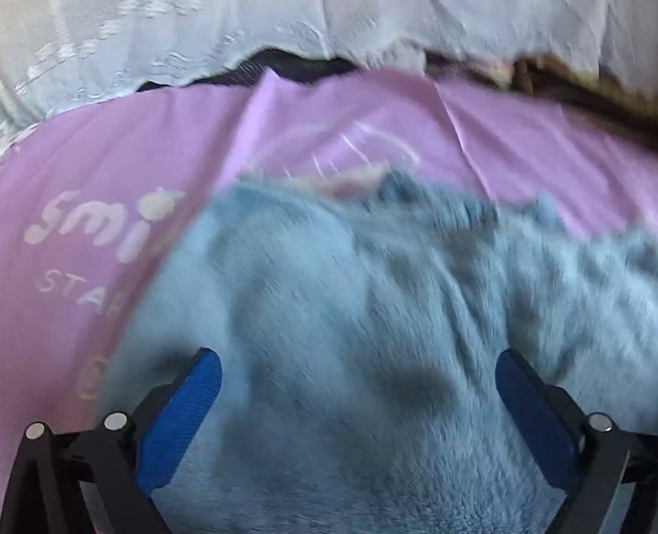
1. Does the spot at (489, 175) appear deeper in the image than the fluffy blue garment seen at (361, 316)? Return a boolean.
True
2. The spot at (338, 331) vs the spot at (525, 223): is the first one farther from the camera? Return a boolean.
False
3. In this picture, how far from the camera is the spot at (68, 294)?
About 17.3 cm
4. Say which is nearer to the lens: the spot at (210, 45) or the spot at (454, 332).
The spot at (454, 332)
